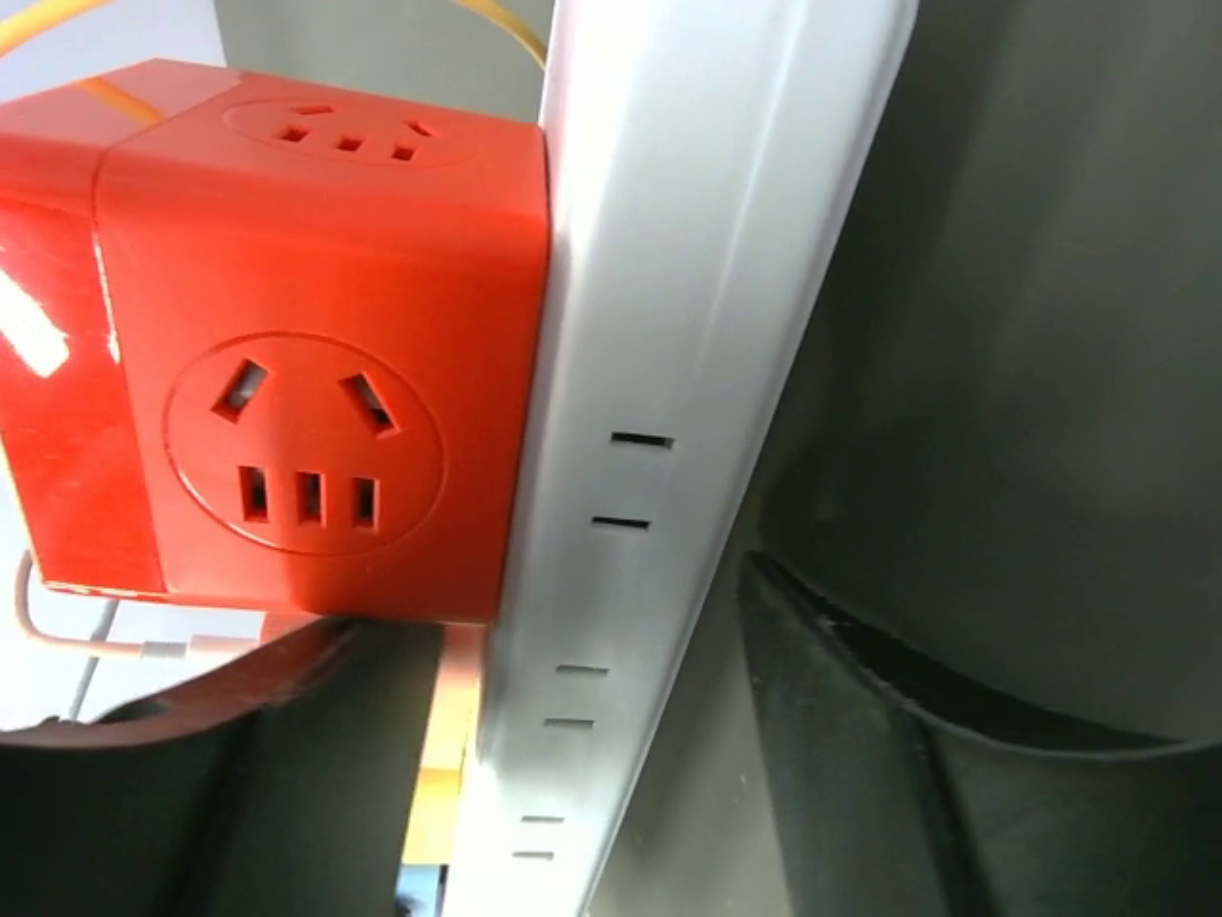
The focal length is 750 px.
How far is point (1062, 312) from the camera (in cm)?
9.5
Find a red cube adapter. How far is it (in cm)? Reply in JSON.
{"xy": [273, 281], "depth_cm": 8.0}
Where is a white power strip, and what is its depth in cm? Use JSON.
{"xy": [711, 125], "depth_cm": 7.2}
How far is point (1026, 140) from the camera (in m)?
0.094
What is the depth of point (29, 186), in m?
0.073
